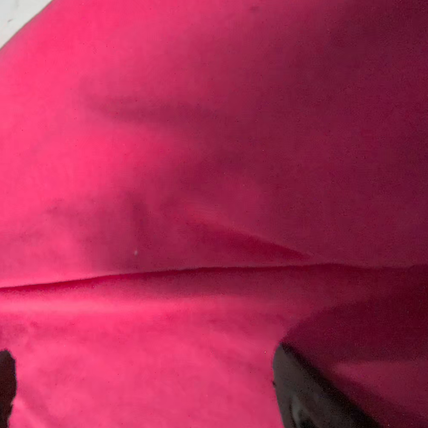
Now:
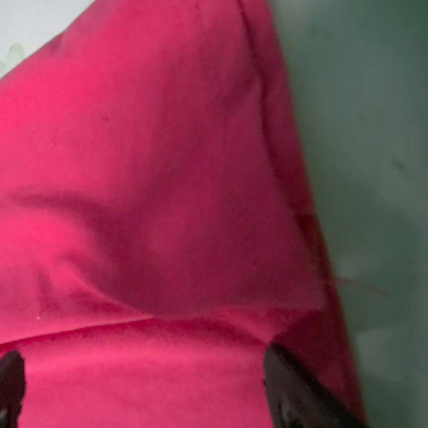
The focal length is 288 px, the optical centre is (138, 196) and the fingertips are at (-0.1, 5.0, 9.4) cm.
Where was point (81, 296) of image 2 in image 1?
[195, 232]
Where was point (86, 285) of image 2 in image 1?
[204, 219]
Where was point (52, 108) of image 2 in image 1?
out of view
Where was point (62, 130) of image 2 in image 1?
[182, 28]
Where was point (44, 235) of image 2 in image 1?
[144, 158]
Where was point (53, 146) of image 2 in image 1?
[166, 50]
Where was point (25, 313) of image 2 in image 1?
[114, 247]
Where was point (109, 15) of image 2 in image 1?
out of view
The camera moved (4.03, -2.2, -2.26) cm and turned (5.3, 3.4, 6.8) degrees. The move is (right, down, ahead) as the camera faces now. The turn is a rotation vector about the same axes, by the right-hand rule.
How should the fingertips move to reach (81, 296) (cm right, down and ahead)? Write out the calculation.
In image 1: (195, 232)
Lens distortion: small
Without the rotation = (195, 232) rotated by (-5.3, -3.4, -6.8) degrees = (184, 253)
Shift in x = 184 − 81 = 103 px
Pixels from centre = 184 − 138 = 46 px
Depth = (focal length × move right − pixels from centre × move ahead) / shift = (288 × 4.03 − 46 × (-2.26)) / 103 = (1160.64 − (-103.96)) / 103 = 1264.6 / 103 = 12.3 cm
Right of the camera ≈ -2.4 cm
Down from the camera ≈ 4.0 cm
From the fingertips = (right, down, depth) − fingertips = (-2.4, 4.0, 12.3) − (-0.1, 5.0, 9.4) = (-2.3, -1.0, 2.9) cm
Is that point where the fingertips would close? no
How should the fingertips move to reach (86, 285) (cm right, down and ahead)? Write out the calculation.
In image 1: (204, 219)
Lens distortion: small
Without the rotation = (204, 219) rotated by (-5.3, -3.4, -6.8) degrees = (191, 239)
Shift in x = 191 − 86 = 105 px
Pixels from centre = 191 − 138 = 53 px
Depth = (focal length × move right − pixels from centre × move ahead) / shift = (288 × 4.03 − 53 × (-2.26)) / 105 = (1160.64 − (-119.78)) / 105 = 1280.42 / 105 = 12.2 cm
Right of the camera ≈ -2.2 cm
Down from the camera ≈ 3.5 cm
From the fingertips = (right, down, depth) − fingertips = (-2.2, 3.5, 12.2) − (-0.1, 5.0, 9.4) = (-2.1, -1.5, 2.8) cm
Is that point where the fingertips would close? no
